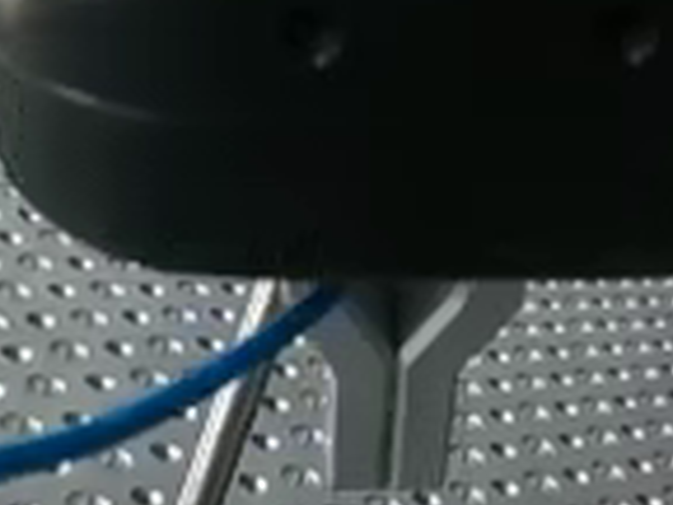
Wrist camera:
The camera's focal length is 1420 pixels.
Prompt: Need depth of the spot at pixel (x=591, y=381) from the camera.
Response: 0.43 m

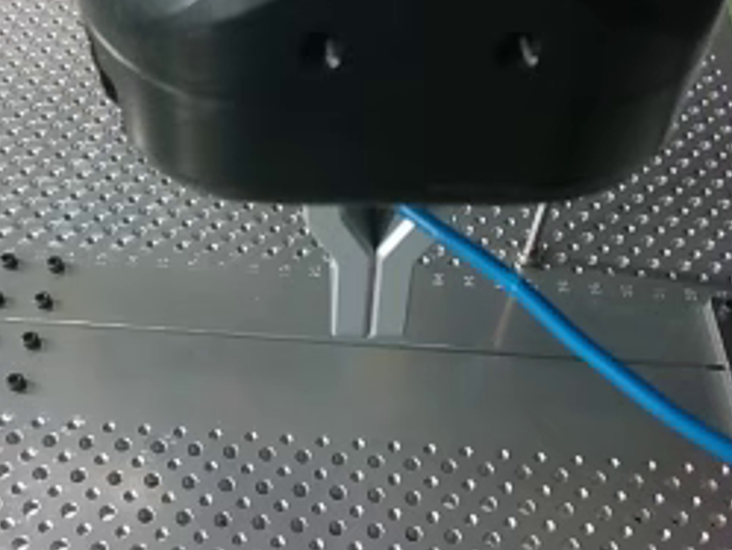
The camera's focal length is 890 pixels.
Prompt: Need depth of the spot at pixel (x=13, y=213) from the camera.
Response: 0.59 m

